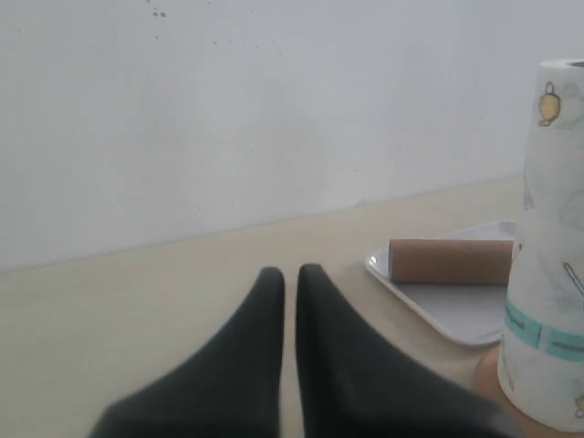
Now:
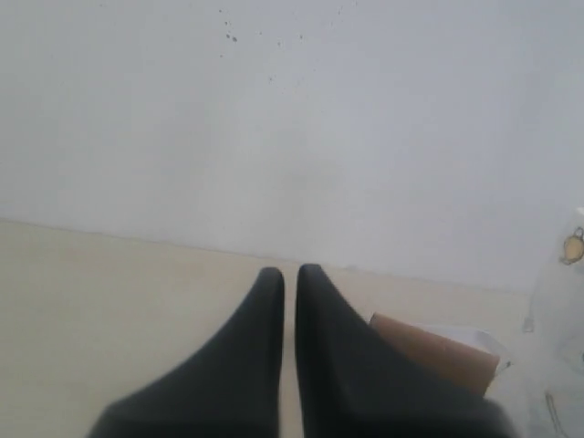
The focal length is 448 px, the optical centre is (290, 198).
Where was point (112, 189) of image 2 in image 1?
[102, 204]
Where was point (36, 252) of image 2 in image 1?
[51, 287]
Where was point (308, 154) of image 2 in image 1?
[280, 107]
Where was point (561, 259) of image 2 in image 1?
[541, 122]
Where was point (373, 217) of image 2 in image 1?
[365, 147]
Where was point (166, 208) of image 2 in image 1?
[160, 206]
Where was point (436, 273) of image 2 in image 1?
[446, 181]
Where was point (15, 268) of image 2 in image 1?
[36, 308]
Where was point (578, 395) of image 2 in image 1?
out of view
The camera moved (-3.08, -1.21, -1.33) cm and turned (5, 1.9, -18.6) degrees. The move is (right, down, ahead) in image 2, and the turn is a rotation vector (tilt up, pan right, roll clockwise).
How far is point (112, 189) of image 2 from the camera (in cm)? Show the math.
Match in image 1: (102, 204)
Lens distortion: small
With the camera's turn undone = (102, 204) rotated by (-5, -1.9, 18.6) degrees = (86, 179)
Shift in x = 86 - 112 = -26 px
Pixels from centre = 86 - 290 = -204 px
Depth = (focal length * move right - pixels from centre * move ahead) / shift = (448 * (-3.08) - (-204) * (-1.33)) / (-26) = (-1379.84 - 271.32) / (-26) = -1651.16 / (-26) = 63.5 cm
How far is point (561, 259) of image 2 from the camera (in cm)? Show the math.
Match in image 1: (541, 122)
Lens distortion: small
With the camera's turn undone = (541, 122) rotated by (-5, -1.9, 18.6) degrees = (526, 242)
Shift in x = 526 - 561 = -35 px
Pixels from centre = 526 - 290 = 236 px
Depth = (focal length * move right - pixels from centre * move ahead) / shift = (448 * (-3.08) - 236 * (-1.33)) / (-35) = (-1379.84 - (-313.88)) / (-35) = -1065.96 / (-35) = 30.5 cm
